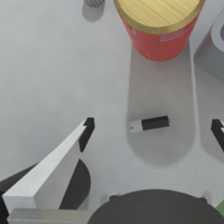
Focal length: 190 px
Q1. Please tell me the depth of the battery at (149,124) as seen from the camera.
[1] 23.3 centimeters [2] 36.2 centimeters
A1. [1] 23.3 centimeters

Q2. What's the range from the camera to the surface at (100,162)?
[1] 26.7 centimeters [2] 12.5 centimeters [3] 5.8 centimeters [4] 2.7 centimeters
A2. [1] 26.7 centimeters

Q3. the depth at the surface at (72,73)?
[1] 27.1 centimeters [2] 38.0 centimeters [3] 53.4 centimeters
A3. [1] 27.1 centimeters

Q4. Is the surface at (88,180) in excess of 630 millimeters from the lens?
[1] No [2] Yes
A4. [1] No

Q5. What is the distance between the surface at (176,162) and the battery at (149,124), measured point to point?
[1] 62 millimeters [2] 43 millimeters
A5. [1] 62 millimeters

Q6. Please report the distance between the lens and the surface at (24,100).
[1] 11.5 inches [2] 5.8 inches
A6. [1] 11.5 inches

